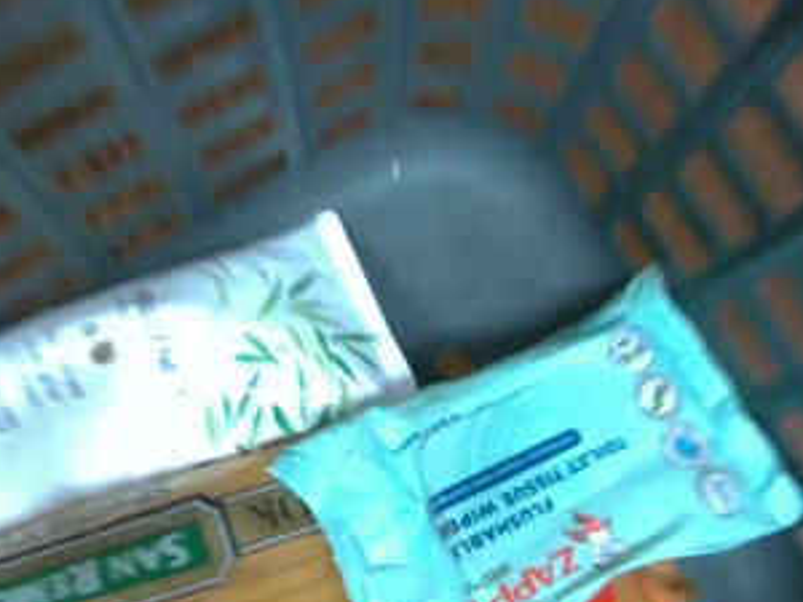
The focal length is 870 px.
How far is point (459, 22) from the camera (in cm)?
22.8
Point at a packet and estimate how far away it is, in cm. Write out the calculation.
Pixel: (576, 466)
Endpoints: (349, 591), (734, 396)
Span in the image = √((734 - 349)² + (591 - 396)²) = 432 px
True span ≈ 12.4 cm
Depth = focal length · true span / span in the image = 870 · 12.4 / 432 = 25.0 cm
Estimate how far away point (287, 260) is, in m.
0.267
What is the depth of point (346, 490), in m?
0.235
